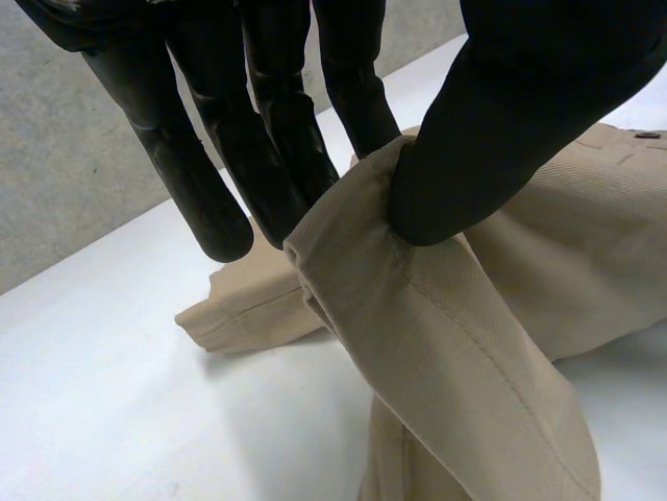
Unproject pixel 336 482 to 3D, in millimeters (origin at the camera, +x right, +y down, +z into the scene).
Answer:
(1, 129, 230)

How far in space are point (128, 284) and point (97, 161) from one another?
27.0cm

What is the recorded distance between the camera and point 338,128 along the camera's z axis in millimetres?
733

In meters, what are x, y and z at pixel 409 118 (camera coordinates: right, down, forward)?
(0.117, -0.212, 0.640)

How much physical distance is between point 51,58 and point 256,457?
645 millimetres

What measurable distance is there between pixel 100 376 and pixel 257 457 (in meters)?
0.215

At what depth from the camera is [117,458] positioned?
29.7 cm

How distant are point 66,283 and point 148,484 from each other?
0.446 metres

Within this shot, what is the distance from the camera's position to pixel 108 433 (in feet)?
1.048

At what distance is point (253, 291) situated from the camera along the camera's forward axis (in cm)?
31.0

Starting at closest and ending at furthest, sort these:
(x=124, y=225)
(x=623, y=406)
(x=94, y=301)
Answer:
(x=623, y=406) → (x=94, y=301) → (x=124, y=225)

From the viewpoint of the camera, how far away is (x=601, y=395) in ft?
0.700

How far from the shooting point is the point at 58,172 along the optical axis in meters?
0.646

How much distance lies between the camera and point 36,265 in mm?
673

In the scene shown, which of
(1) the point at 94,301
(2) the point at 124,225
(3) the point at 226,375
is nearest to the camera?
(3) the point at 226,375

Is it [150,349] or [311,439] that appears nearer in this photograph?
[311,439]

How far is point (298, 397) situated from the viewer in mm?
284

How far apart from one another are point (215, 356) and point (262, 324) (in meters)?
0.062

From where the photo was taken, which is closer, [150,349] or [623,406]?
[623,406]

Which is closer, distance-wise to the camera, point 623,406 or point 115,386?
point 623,406

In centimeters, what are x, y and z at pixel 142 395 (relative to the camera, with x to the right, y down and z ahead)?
(-16.2, 11.9, 34.2)

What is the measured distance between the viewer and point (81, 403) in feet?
1.184

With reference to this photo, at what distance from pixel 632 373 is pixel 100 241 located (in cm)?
74.1
